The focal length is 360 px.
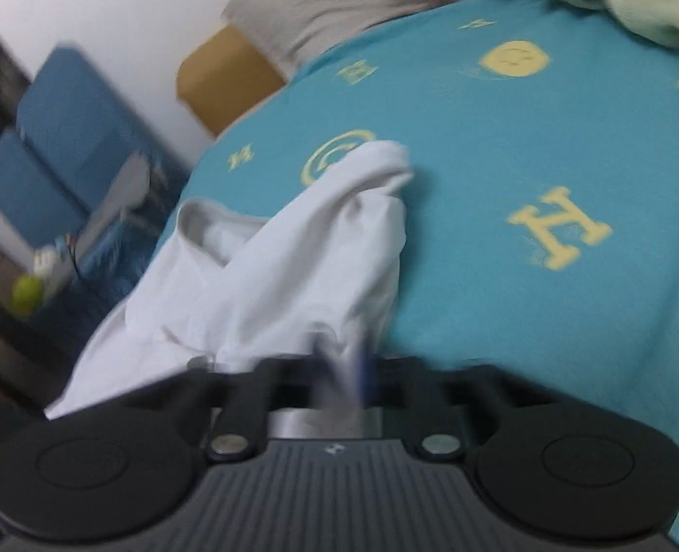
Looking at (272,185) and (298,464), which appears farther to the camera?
(272,185)

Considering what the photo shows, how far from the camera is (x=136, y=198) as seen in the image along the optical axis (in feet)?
2.347

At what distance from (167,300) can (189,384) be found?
0.185m

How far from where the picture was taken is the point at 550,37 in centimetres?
26.3

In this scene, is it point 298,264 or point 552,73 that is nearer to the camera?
point 298,264

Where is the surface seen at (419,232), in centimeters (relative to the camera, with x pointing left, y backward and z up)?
(-4.6, -20.3, 2.4)

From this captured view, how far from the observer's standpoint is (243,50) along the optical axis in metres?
0.619

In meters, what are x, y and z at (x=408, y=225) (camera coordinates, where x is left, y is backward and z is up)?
(-0.041, -0.212, 0.030)

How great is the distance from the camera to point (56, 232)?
3.267 ft

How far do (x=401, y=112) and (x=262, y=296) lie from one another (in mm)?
233

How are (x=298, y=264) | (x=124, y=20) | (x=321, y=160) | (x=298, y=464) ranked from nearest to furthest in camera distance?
1. (x=298, y=464)
2. (x=298, y=264)
3. (x=321, y=160)
4. (x=124, y=20)

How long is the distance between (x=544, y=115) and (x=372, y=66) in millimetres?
279

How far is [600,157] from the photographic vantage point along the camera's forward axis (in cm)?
16.1

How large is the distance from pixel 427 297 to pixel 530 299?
52mm

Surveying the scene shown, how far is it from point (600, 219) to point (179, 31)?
3.120 ft

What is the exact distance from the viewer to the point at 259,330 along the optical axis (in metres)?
0.155

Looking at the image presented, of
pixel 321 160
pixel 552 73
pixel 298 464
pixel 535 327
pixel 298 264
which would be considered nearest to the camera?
pixel 298 464

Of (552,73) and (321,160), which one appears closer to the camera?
(552,73)

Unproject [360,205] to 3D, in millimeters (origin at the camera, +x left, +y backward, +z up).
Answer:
(-10, -163, 32)

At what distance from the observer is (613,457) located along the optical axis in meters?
0.046

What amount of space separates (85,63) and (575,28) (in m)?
1.116

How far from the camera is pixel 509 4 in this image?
13.90 inches

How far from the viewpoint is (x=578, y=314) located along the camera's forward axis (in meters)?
0.124
